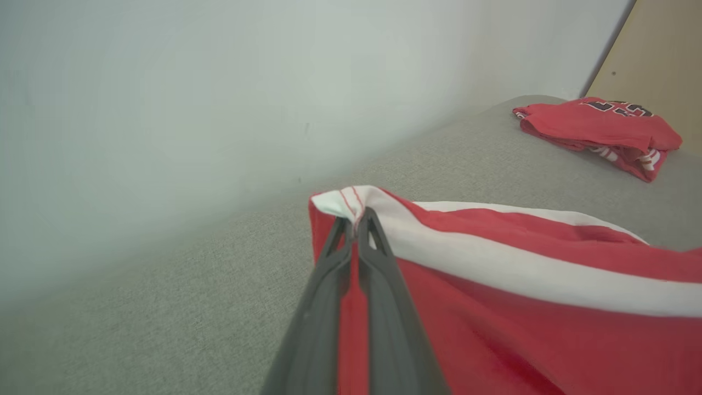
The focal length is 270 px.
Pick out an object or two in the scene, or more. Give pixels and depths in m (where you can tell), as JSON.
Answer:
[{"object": "pale wall", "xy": [165, 110], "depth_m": 0.302}, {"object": "garment", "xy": [521, 308]}]

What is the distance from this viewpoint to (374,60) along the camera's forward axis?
438 mm

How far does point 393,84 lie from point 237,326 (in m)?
0.461

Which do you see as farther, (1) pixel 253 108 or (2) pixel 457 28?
(2) pixel 457 28

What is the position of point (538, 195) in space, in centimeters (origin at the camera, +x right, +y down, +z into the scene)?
(22.1, -1.6, 31.0)

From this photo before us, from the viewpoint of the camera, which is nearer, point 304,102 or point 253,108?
point 253,108

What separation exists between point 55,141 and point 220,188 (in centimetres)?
18.0

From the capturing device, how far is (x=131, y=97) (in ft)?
0.906

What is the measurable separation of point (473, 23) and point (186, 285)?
26.01 inches

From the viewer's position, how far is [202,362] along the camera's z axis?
0.176 metres

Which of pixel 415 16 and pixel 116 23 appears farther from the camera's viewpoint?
pixel 415 16

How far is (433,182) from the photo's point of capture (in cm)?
32.8

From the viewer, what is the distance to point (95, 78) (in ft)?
0.822

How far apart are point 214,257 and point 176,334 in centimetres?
7.3

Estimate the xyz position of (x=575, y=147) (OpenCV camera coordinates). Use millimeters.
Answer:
(318, -88, 367)

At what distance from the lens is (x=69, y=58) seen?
0.231 m

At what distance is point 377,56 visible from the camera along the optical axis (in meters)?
0.437

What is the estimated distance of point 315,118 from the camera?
16.91 inches
